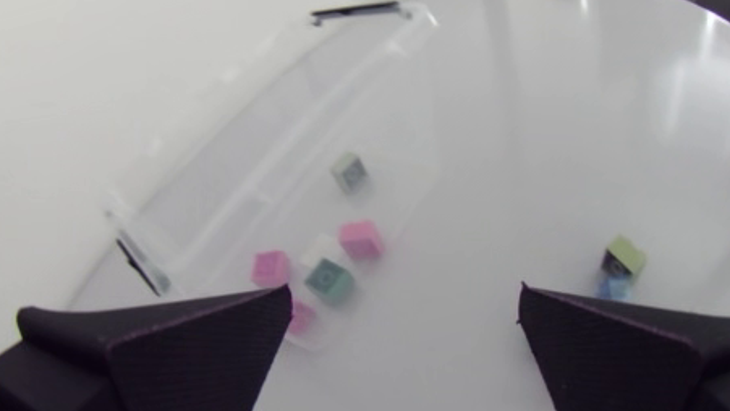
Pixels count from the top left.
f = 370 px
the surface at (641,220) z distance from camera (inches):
10
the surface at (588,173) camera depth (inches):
12
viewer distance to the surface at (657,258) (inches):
9
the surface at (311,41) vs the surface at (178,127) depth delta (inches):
3
